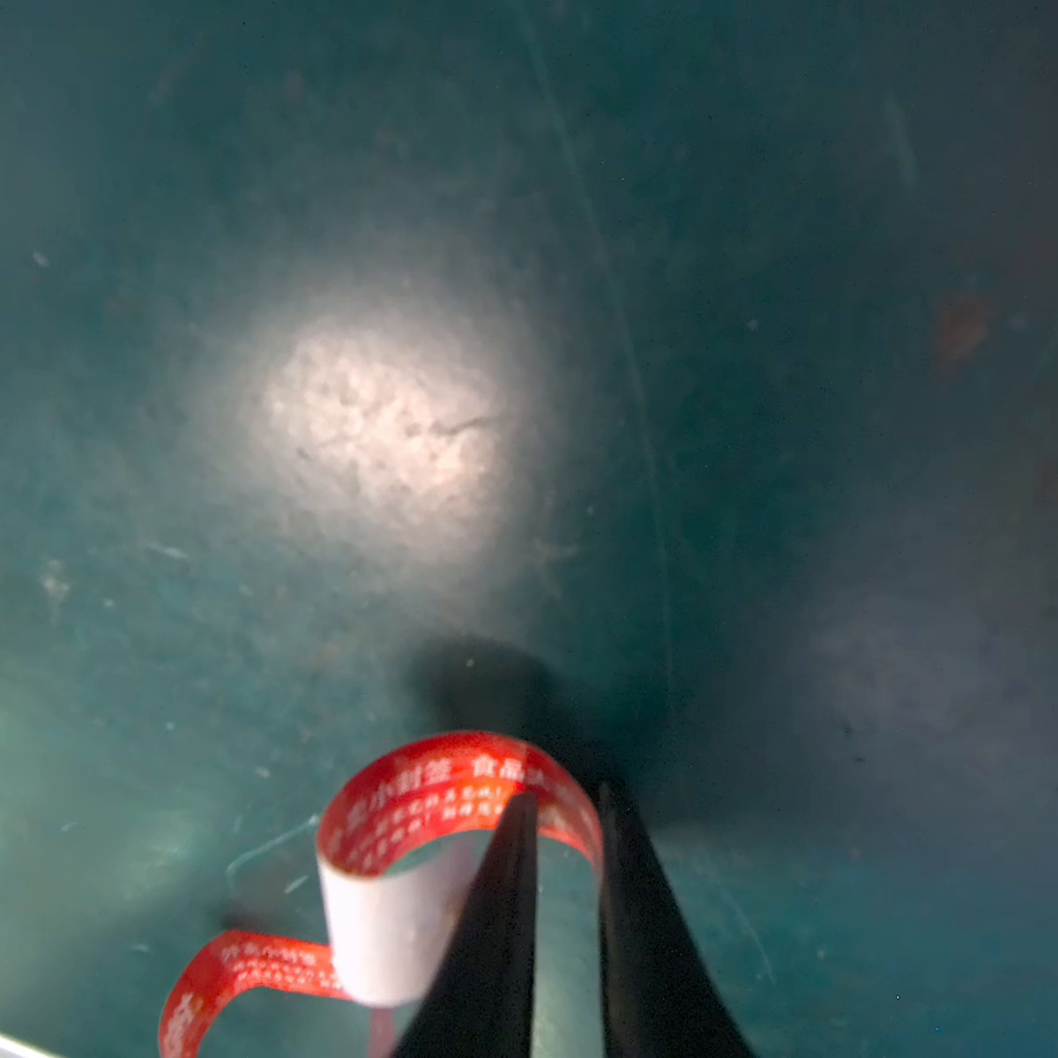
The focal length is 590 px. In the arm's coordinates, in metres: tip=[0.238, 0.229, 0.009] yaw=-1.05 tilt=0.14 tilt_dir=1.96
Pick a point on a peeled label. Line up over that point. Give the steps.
Peeled label: pixel (430, 796)
Spot straight below the gripper: (560, 827)
Offset right in the image ≈ -0.017 m
Offset up in the image ≈ 0.014 m
Image right, in the arm's axes = (cos(yaw), sin(yaw)) = (cos(-1.05), sin(-1.05)) = (0.498, -0.867)
Image up, in the arm's axes = (-sin(yaw), cos(yaw)) = (0.867, 0.498)
Move = offset right · image right + offset up · image up = -0.017 · (0.498, -0.867) + 0.014 · (0.867, 0.498) = (0.004, 0.022) m
Target = tip + move = (0.238, 0.229) + (0.004, 0.022) = (0.242, 0.251) m
Length of the move = √(0.004² + 0.022²) = 0.022 m
Lined up already (within 0.02 m)? 0.022 ≥ 0.02, so no
